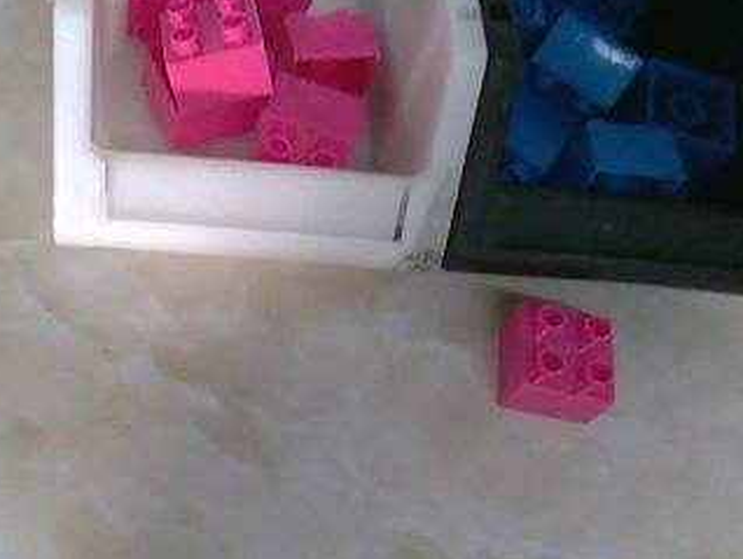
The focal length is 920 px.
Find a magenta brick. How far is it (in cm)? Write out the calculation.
Pixel: (554, 347)
Edges: (500, 350), (612, 372)
Size in pixels = √((612 − 500)² + (372 − 350)²) = 114 px
Actual size ≈ 3.5 cm
Depth = focal length × actual size ÷ size in pixels = 920 × 3.5 ÷ 114 = 28.2 cm
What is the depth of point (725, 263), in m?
0.301
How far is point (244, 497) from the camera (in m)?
0.277
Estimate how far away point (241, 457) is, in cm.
28.3
